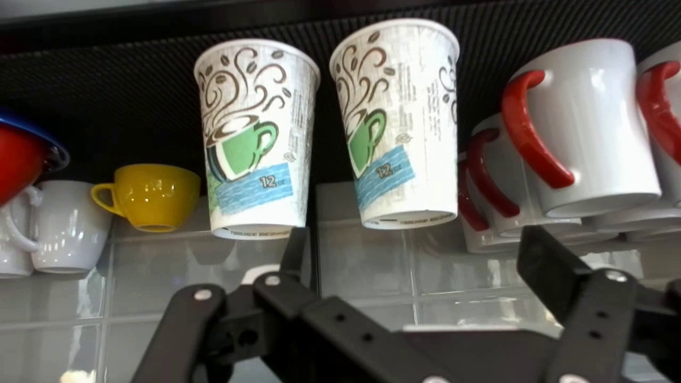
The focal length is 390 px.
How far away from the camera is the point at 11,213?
43.3cm

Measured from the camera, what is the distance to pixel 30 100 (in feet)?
0.954

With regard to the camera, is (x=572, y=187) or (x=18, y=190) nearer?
(x=572, y=187)

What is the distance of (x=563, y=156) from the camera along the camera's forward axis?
26.0 centimetres

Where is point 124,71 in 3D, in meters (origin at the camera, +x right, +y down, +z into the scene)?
(-0.147, -0.082, 0.263)

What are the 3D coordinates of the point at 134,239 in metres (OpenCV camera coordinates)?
(-0.279, 0.061, 0.524)

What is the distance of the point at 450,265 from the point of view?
1.615 feet

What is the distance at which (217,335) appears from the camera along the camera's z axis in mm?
104

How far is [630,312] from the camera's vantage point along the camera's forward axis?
93mm

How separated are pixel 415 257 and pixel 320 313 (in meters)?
0.419

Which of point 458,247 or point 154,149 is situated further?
point 458,247

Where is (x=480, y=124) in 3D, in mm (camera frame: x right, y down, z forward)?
(133, -67, 377)

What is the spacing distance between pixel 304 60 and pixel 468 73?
5.01 inches

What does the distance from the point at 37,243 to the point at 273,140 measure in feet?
1.237

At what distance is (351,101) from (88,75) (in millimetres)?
180

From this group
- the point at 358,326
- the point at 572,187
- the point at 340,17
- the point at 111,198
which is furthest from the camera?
the point at 111,198

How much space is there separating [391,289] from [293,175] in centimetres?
29.7

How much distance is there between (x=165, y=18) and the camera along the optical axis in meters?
0.219

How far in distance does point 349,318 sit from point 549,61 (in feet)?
0.849

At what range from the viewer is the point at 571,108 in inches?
10.31

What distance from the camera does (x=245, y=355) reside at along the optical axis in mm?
116

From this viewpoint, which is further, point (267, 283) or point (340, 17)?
point (340, 17)

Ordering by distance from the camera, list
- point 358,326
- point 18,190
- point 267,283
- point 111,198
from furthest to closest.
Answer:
point 111,198, point 18,190, point 267,283, point 358,326
